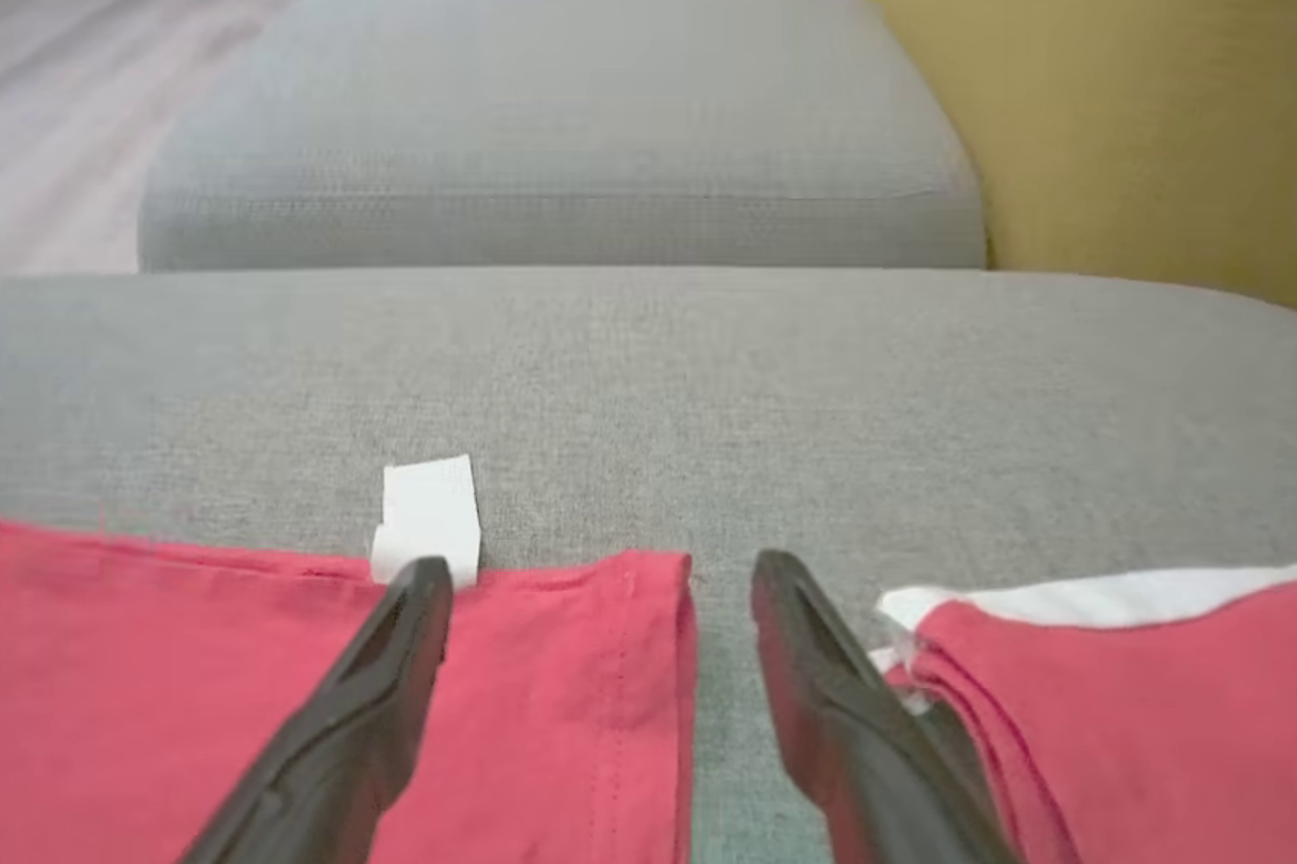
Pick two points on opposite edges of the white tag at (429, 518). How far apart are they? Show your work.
Physical span ≈ 2.7 cm
Opposite edges: (380, 516), (480, 522)
Span in the image = √((480 − 380)² + (522 − 516)²) = 100 px
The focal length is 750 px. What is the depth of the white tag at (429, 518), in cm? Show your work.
Distance from the camera = focal length × physical span ÷ span in the image = 750 × 2.7 ÷ 100 = 20.3 cm
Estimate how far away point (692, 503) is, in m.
0.21
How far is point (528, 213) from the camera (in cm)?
44.3
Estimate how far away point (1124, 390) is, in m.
0.26
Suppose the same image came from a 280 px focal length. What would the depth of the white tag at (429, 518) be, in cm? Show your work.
Distance from the camera = focal length × physical span ÷ span in the image = 280 × 2.7 ÷ 100 = 7.6 cm
